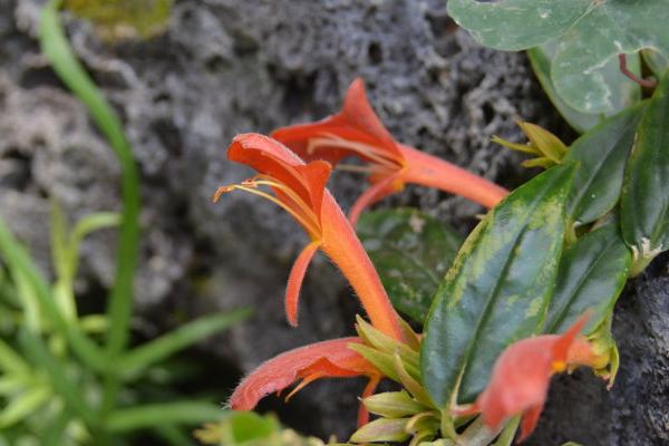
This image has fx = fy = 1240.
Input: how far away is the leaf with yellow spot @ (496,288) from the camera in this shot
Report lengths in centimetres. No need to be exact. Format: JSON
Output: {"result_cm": 26}
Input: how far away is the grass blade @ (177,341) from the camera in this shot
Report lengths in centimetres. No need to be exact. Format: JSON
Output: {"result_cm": 47}
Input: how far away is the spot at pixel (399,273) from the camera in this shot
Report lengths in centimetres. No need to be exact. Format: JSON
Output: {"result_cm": 32}
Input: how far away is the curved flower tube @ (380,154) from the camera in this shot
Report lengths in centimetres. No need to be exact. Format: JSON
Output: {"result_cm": 32}
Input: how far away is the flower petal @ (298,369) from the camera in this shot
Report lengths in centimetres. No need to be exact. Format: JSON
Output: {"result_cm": 27}
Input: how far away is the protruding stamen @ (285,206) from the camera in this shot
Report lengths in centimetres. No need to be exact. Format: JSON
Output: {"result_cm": 28}
